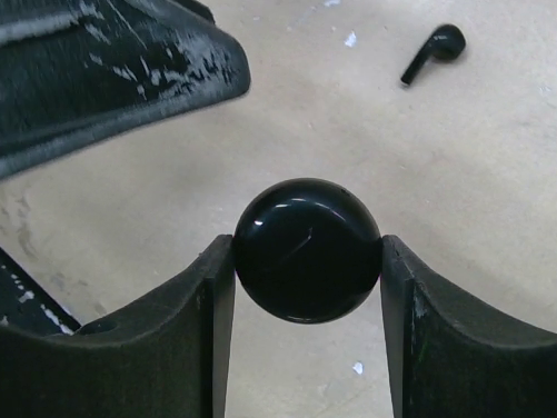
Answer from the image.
Would point (545, 71) be more than 0.28 metres from the camera in this shot?
No
Find out if point (200, 245) is farther than 0.2 metres from the camera
Yes
Does the camera see point (439, 93) from a shorter distance than point (267, 325)?
Yes
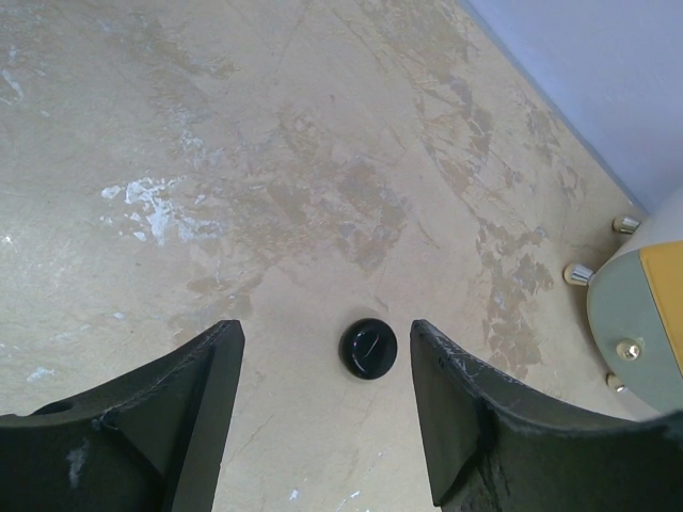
Would point (426, 486) be more than 0.74 metres from the camera in this shot?
No
Find out if point (347, 285) is farther than 0.5 metres from the camera
No
Does the camera see point (37, 80) from a shorter distance than point (430, 168)?
Yes
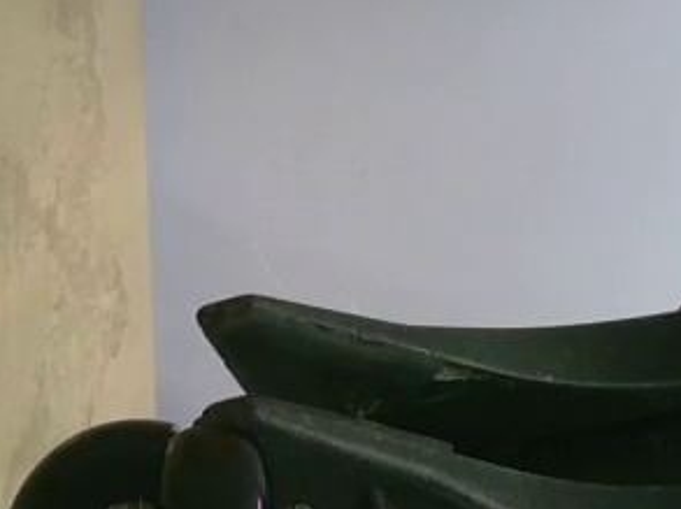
Would point (598, 507) be more than 0.073 metres from the camera in this shot?
Yes
Find out if point (305, 87) is farther than 1 metre from the camera
No
Does the camera see point (417, 77) from a shorter distance than point (389, 326)?
No
